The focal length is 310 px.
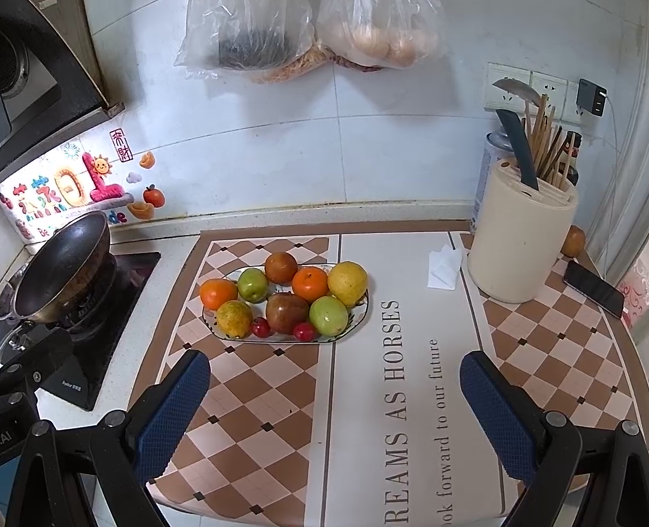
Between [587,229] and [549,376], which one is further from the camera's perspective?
[587,229]

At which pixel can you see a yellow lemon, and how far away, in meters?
(347, 283), 0.447 meters

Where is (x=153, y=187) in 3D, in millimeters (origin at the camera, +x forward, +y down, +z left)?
(614, -174, 392)

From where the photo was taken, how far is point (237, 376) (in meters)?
0.43

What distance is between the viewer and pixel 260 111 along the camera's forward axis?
49.1cm

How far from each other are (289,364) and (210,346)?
143mm

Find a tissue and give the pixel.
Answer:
[444, 266]

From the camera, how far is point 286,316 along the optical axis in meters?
0.43

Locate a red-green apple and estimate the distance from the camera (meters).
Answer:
(286, 312), 0.430 meters

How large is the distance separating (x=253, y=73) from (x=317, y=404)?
485 mm

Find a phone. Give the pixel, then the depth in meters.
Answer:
[593,287], 0.430 meters

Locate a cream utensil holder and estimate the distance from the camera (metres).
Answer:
[522, 238], 0.371 metres

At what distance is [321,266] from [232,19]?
1.416ft

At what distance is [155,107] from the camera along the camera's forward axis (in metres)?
0.47

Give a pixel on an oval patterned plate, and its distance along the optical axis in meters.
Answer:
[361, 313], 0.454 meters

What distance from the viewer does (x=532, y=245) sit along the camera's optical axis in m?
0.37

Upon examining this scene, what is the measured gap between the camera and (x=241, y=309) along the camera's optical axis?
443 mm

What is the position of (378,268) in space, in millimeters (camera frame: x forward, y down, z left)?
(549, 9, -97)

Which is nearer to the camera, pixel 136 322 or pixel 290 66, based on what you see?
pixel 290 66

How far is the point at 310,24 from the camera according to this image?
0.34 meters

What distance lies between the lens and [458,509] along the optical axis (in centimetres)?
25.4

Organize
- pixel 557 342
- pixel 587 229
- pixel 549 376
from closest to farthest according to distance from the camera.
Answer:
pixel 549 376, pixel 557 342, pixel 587 229

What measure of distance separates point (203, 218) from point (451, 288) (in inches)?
21.33
